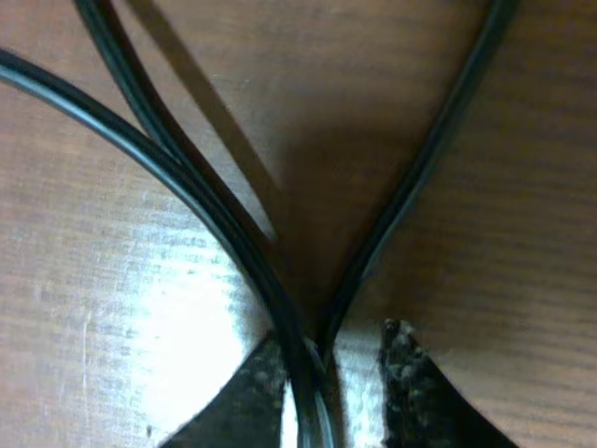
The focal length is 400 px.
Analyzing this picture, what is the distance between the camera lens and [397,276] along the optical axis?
0.092 m

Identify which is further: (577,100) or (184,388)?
(184,388)

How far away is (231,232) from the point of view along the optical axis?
9.1cm

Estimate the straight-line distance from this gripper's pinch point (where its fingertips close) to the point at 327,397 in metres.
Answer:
0.009

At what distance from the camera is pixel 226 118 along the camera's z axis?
8.9 centimetres

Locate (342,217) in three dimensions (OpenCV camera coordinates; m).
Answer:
(0.010, -0.002, 0.091)

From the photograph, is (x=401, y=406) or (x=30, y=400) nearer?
(x=401, y=406)

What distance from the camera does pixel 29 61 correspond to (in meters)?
0.092

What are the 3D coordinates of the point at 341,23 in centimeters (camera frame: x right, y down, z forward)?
(0.9, -4.2, 8.3)

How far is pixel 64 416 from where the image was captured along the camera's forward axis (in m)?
0.111

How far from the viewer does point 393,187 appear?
0.088 meters

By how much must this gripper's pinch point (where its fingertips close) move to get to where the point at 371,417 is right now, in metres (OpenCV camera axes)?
(0.012, 0.014, 0.005)

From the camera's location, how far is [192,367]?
103mm

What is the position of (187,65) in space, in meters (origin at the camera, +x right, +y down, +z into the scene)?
(-0.024, -0.034, 0.088)

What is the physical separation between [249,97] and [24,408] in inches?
3.97

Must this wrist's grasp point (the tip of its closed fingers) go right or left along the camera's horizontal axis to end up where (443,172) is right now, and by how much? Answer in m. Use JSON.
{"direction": "right", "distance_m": 0.025}

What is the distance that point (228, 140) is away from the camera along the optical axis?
0.296 feet

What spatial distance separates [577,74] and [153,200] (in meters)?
0.096

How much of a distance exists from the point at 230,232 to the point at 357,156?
0.033 m

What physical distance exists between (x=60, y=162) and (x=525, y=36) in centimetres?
10.5

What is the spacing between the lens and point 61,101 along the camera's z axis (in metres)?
0.091

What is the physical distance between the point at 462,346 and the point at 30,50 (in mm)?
118

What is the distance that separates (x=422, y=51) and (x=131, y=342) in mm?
96
